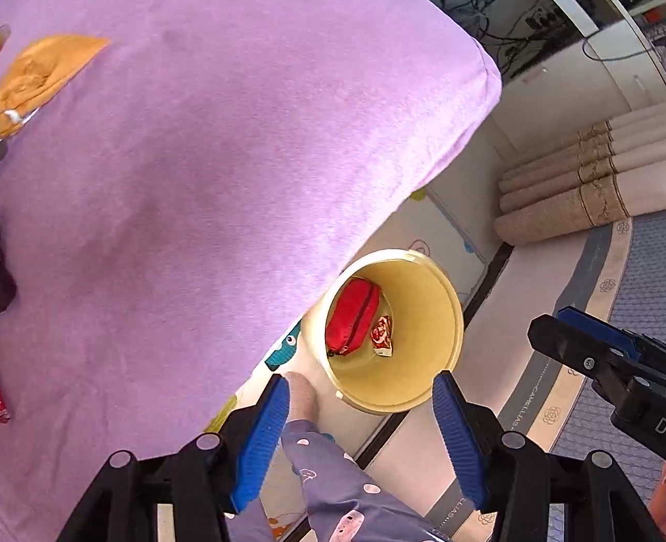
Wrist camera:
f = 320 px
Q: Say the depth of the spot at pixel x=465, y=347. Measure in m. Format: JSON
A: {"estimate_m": 0.771}
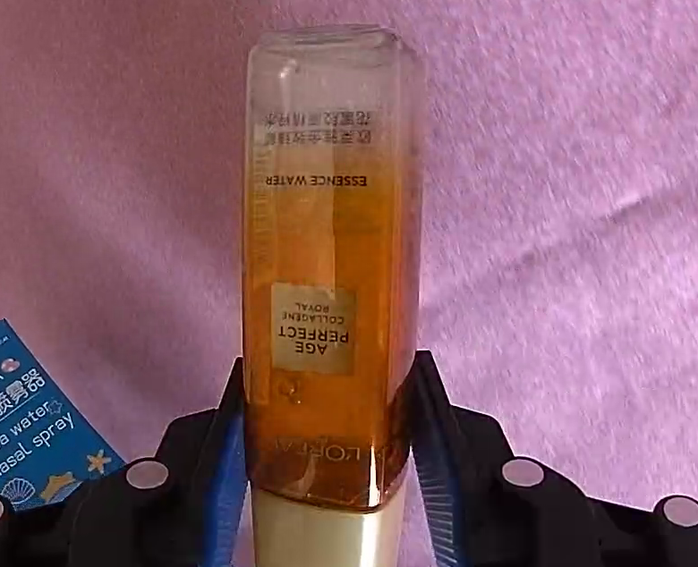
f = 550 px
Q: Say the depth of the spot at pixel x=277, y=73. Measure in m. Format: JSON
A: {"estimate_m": 0.095}
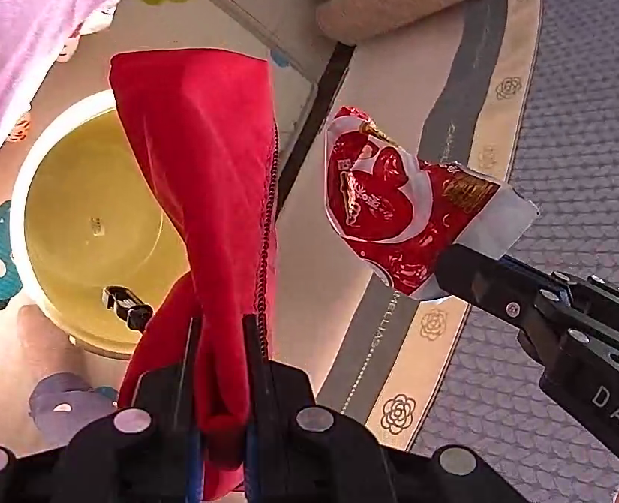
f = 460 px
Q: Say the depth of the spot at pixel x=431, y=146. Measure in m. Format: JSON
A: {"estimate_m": 0.560}
